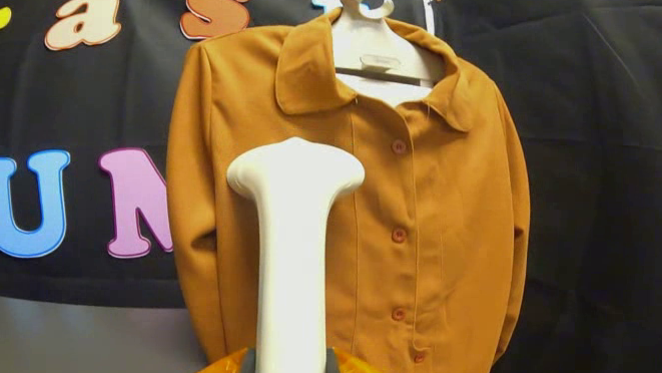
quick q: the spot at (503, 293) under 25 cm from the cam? nope
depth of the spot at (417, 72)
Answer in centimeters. 35.9
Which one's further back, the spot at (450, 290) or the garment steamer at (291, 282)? spot at (450, 290)
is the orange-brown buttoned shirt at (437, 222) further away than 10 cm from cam yep
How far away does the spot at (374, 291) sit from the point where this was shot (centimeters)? 31.4
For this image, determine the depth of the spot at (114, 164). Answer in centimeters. 69.1
